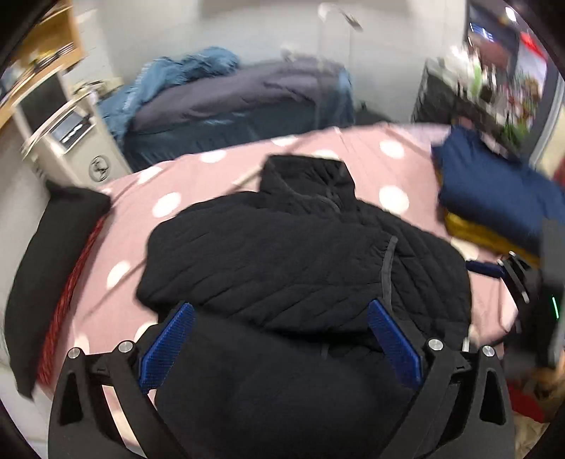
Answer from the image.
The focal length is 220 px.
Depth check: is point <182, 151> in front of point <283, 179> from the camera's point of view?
no
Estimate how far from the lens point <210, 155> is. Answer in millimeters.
In this image, the depth of point <210, 155> is roughly 555 mm.
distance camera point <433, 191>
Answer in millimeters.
Point <433, 191> has a depth from the camera of 426 mm.
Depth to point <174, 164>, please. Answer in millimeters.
Point <174, 164> lies at roughly 545 mm from the camera.
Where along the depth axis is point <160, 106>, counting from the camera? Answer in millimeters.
The camera is separated from point <160, 106> by 968 mm.
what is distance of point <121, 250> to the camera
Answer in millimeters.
The camera sees point <121, 250> at a depth of 391 mm.
